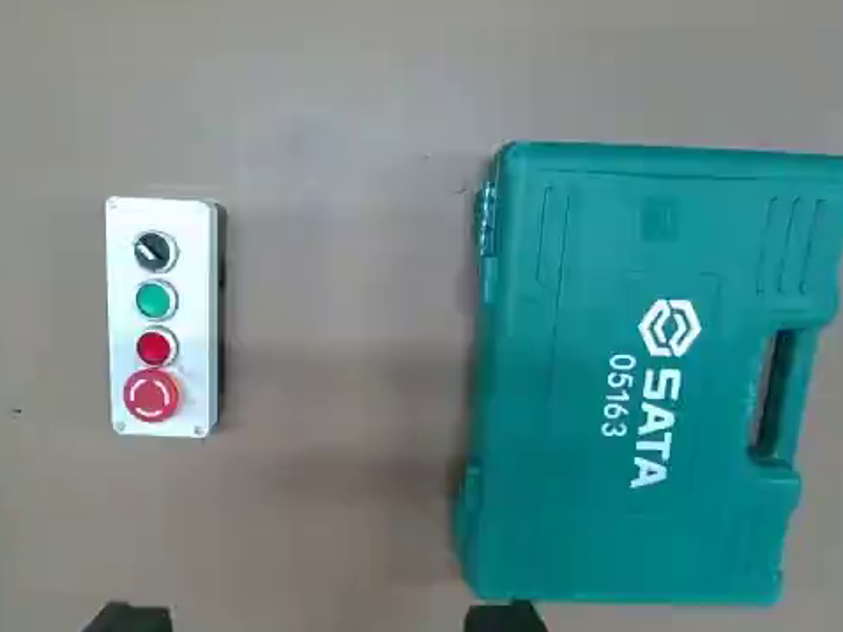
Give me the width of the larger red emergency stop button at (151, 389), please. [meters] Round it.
0.04 meters
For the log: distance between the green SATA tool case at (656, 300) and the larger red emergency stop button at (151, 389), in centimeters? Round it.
36 centimeters
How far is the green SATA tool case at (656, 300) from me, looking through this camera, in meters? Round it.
0.48 meters
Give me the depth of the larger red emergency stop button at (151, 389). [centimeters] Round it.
48 centimeters
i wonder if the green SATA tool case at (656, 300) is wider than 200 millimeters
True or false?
true
